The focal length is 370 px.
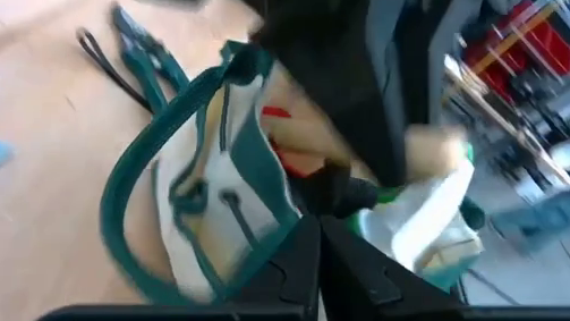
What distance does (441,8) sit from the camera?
15.3cm

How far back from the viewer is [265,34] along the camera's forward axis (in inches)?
5.45

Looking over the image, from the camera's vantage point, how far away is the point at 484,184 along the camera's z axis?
340.3 centimetres

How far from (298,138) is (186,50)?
0.955ft

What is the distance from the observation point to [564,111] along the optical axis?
11.734 ft

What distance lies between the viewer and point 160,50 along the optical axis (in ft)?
1.140

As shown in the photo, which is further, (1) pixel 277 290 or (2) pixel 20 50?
(2) pixel 20 50

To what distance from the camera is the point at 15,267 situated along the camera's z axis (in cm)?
18.2

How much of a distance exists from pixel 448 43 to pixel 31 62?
0.276 meters

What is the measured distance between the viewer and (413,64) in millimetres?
153

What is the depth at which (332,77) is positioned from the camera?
0.137 metres

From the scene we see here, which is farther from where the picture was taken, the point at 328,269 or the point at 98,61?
the point at 98,61

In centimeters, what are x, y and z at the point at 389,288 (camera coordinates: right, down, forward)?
(1.8, 2.2, 6.3)

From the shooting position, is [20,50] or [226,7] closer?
[20,50]

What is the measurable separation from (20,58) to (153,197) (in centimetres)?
13.8

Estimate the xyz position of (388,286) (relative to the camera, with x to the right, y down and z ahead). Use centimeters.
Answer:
(1.8, 2.2, 6.4)

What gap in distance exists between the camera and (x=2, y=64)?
0.247 m

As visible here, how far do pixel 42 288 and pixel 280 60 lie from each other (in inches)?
6.56

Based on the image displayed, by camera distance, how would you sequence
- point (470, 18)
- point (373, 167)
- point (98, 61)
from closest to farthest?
point (373, 167) → point (470, 18) → point (98, 61)

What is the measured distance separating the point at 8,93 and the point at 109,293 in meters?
0.149

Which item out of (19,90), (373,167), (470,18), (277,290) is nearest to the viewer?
(277,290)

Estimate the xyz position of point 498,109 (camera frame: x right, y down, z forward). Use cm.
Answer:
(134.5, -32.2, 232.3)

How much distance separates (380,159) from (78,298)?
17.3 centimetres
